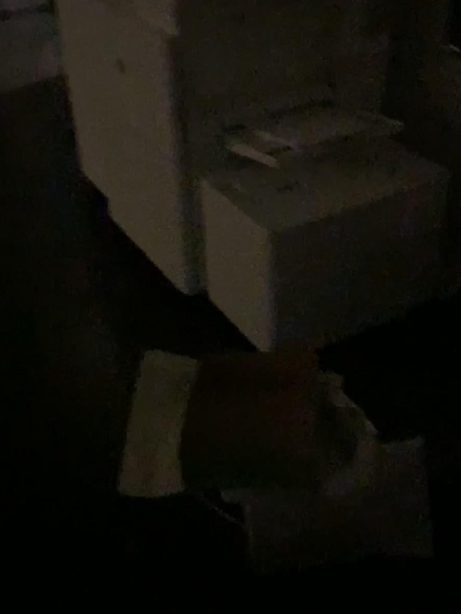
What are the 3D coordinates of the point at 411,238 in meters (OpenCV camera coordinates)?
(0.47, -0.18, 2.13)

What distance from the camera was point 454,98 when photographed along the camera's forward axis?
2229 mm

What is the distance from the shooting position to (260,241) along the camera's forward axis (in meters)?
1.96

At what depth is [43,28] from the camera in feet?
14.8

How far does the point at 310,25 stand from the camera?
2.00 meters

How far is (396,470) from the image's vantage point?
170 centimetres

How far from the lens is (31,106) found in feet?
11.8

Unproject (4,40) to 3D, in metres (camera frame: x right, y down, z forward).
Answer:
(-1.22, -1.44, 4.43)

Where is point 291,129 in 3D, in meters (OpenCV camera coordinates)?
(0.15, -0.44, 2.02)

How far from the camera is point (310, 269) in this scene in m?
1.90

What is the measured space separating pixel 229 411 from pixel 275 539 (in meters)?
0.25

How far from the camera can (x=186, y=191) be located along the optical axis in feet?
6.80

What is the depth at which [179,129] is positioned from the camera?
2042mm
